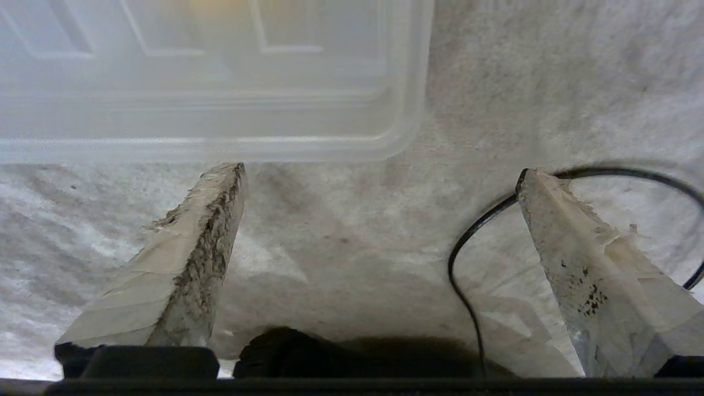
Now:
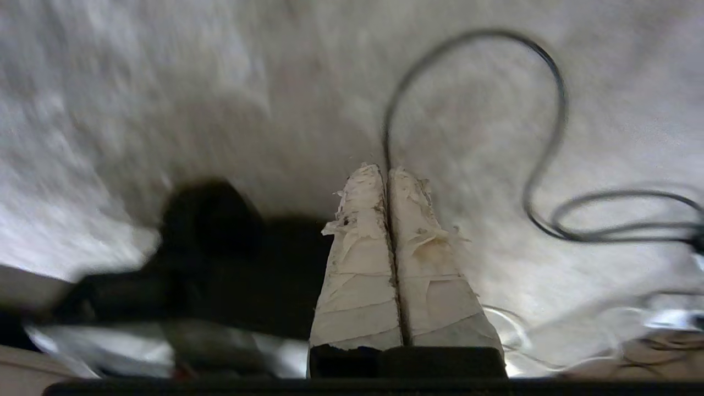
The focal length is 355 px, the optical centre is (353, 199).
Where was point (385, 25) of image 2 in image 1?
[419, 195]
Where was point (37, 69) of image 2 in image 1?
[76, 287]
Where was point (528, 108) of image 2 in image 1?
[648, 226]
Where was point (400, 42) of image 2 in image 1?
[443, 206]
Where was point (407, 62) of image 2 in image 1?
[459, 219]
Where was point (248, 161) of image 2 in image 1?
[301, 313]
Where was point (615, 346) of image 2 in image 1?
out of view
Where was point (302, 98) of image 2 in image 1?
[339, 266]
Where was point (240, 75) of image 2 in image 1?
[263, 262]
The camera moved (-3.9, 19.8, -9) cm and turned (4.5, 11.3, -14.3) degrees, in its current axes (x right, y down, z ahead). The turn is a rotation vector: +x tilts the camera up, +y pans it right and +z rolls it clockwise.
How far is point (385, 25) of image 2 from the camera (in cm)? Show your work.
Same point in image 1: (419, 195)
Lens distortion: small
Without the rotation = (419, 195) rotated by (-4.5, -11.3, 14.3) degrees = (345, 230)
Parallax in y = 230 - 25 = 205 px
Pixels from centre = 230 - 199 = 31 px
Depth = (focal length * move down - pixels from centre * move ahead) / parallax = (355 * 19.8 - 31 * (-9)) / 205 = (7029 - (-279)) / 205 = 7308 / 205 = 35.6 cm
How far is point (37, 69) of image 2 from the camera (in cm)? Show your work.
Same point in image 1: (76, 287)
Lens distortion: small
Without the rotation = (76, 287) rotated by (-4.5, -11.3, 14.3) degrees = (-87, 241)
Parallax in y = 241 - 69 = 172 px
Pixels from centre = 241 - 199 = 42 px
Depth = (focal length * move down - pixels from centre * move ahead) / parallax = (355 * 19.8 - 42 * (-9)) / 172 = (7029 - (-378)) / 172 = 7407 / 172 = 43.1 cm
